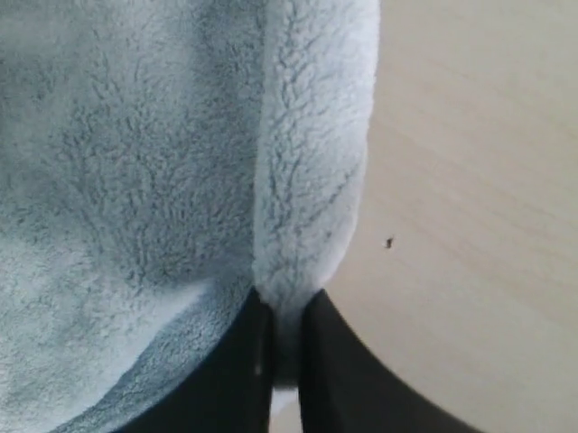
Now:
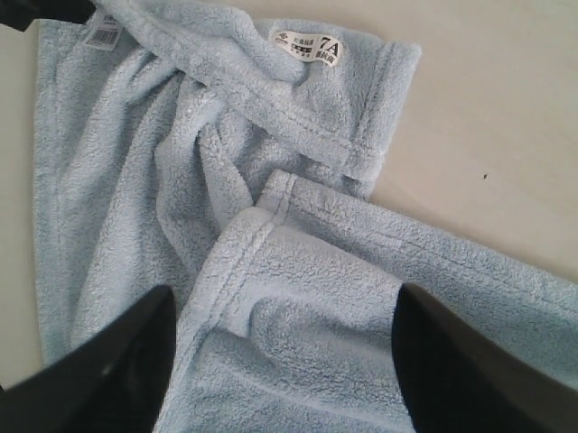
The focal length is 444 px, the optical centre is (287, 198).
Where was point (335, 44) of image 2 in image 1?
out of view
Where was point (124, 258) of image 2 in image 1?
out of view
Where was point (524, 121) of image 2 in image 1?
[445, 91]
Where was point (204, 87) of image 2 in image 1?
out of view
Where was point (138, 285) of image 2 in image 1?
out of view
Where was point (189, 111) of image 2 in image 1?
out of view
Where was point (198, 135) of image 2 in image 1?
out of view
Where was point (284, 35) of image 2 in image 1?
out of view
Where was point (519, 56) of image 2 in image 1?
out of view
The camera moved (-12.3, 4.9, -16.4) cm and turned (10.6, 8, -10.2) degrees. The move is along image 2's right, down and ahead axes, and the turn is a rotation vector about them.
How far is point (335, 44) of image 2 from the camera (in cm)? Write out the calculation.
Match in image 1: out of view, so can't triangulate
Depth by eye ≈ 32.0 cm
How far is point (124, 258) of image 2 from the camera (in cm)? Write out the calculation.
Match in image 1: out of view, so can't triangulate
Depth by eye ≈ 32.4 cm
